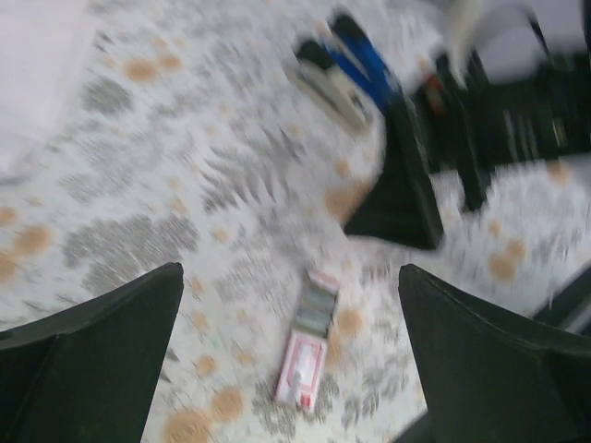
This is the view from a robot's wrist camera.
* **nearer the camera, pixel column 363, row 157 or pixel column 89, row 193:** pixel column 89, row 193
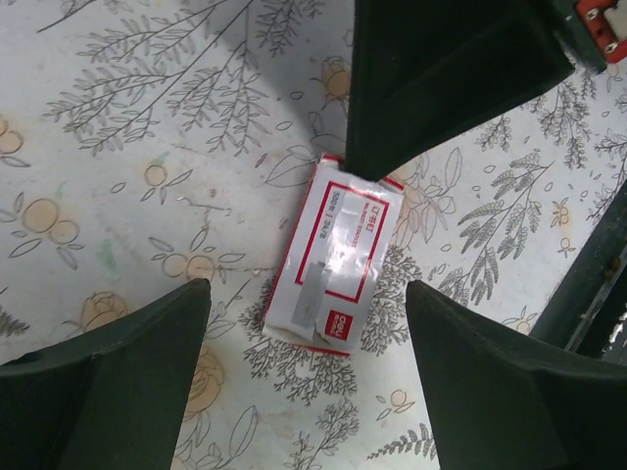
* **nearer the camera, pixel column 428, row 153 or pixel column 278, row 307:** pixel column 278, row 307
